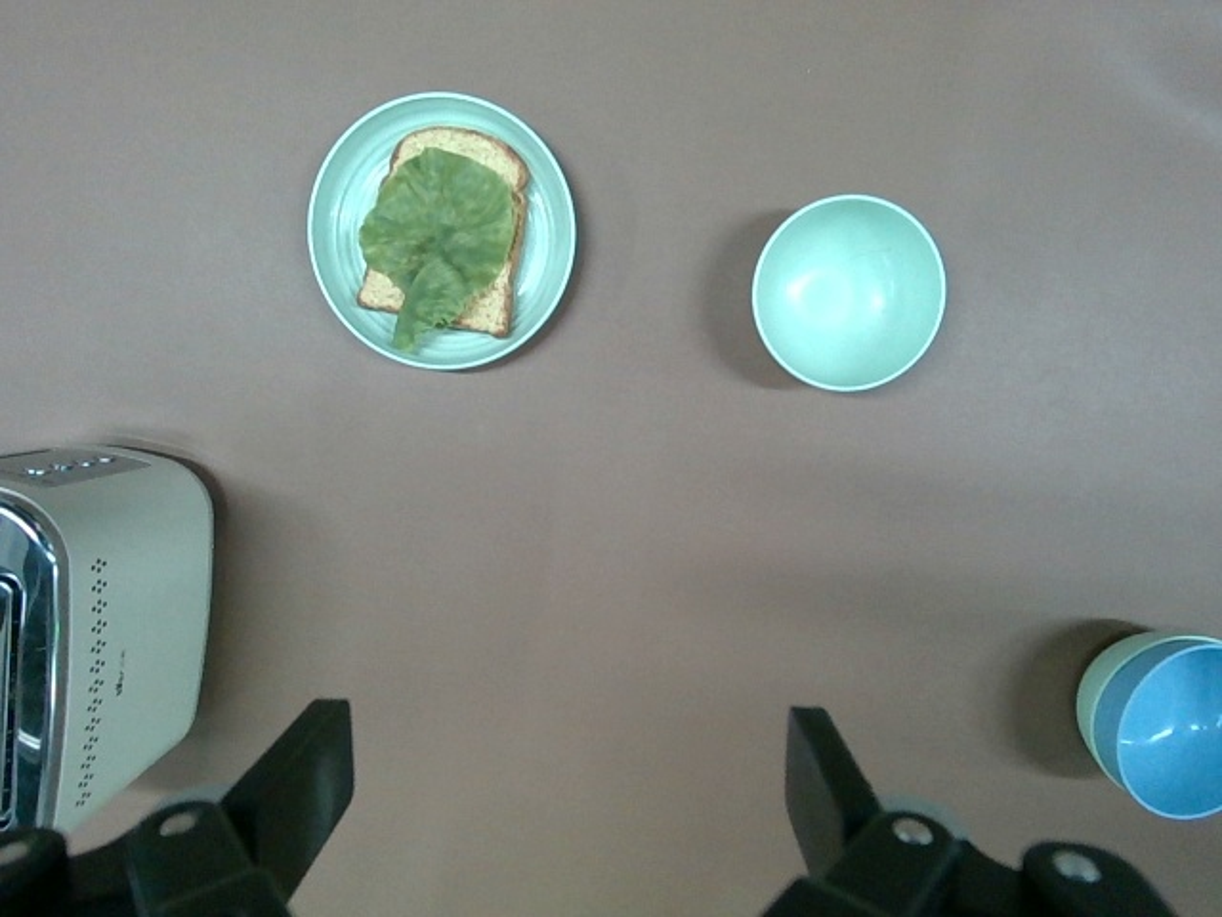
(1) Looking at this photo, what's the depth of the green bowl near column 850, row 276?
Solution: 21.9 inches.
(2) Not the length, the width: how wide is the green bowl near column 850, row 276?
Solution: 5.3 inches.
